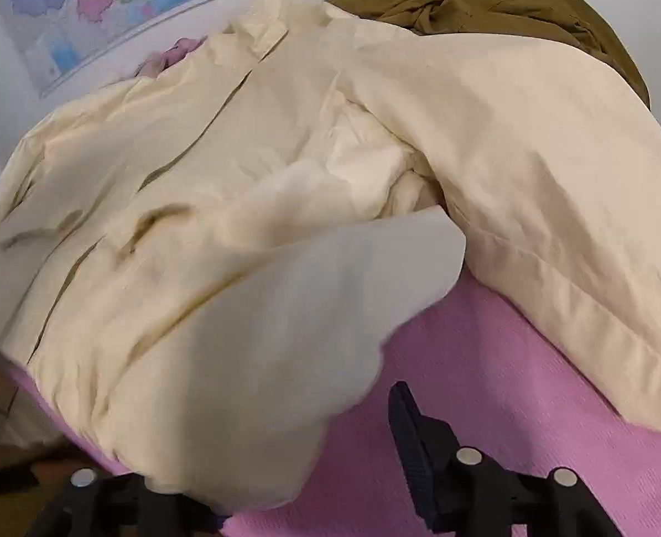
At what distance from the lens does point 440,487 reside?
0.064 m

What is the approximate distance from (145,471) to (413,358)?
0.124 metres

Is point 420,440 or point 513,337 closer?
point 420,440

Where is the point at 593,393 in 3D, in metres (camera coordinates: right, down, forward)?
(0.136, 0.059, 0.126)

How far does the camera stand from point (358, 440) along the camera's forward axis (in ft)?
0.462

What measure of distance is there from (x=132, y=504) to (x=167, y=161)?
0.850 ft

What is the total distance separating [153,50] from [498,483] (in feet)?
2.427

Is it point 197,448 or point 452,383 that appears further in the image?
point 452,383

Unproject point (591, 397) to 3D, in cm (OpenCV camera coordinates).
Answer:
(13.3, 6.1, 12.5)

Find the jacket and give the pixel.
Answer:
(264, 192)

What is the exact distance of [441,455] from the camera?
74 millimetres

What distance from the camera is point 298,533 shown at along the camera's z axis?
120 millimetres

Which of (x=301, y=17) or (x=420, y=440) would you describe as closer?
(x=420, y=440)

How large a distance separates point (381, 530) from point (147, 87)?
0.543 metres

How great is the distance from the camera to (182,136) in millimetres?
266

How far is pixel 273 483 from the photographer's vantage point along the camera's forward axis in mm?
80

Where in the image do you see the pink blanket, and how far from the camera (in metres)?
(514,397), 0.133 metres

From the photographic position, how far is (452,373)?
146mm

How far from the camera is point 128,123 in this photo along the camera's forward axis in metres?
0.309
